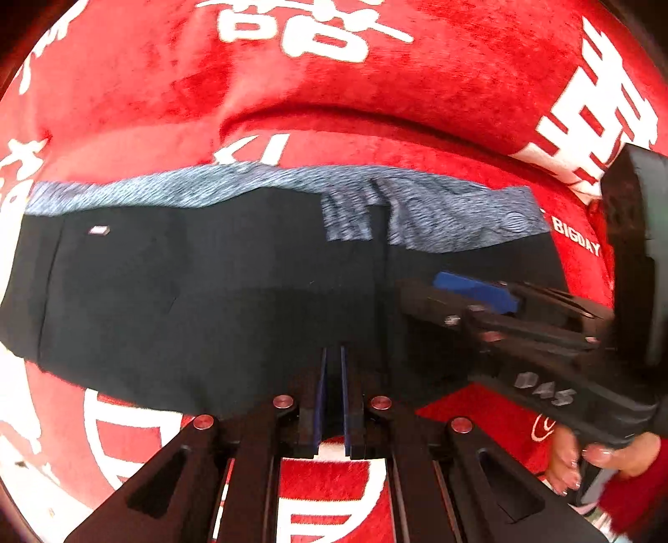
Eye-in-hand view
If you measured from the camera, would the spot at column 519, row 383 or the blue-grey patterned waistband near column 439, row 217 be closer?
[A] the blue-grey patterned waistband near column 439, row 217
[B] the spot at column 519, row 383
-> B
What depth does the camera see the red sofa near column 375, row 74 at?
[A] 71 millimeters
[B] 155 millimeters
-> B
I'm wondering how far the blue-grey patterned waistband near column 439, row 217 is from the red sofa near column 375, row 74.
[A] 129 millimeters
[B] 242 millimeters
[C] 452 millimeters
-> A
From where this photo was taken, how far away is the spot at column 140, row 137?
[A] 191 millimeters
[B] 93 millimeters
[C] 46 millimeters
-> A
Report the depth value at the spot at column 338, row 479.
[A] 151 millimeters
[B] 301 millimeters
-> A
